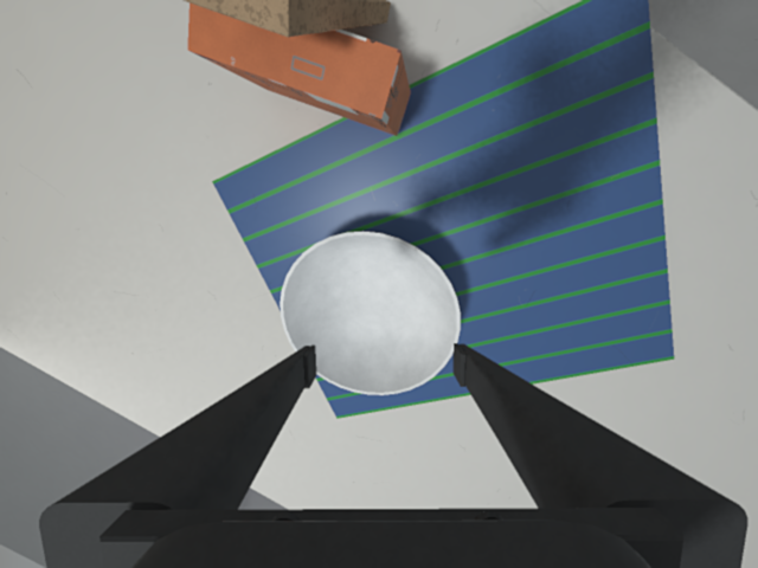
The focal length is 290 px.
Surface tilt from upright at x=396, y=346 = 49°
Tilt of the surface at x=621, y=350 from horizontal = 0°
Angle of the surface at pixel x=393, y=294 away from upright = 90°
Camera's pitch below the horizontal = 67°
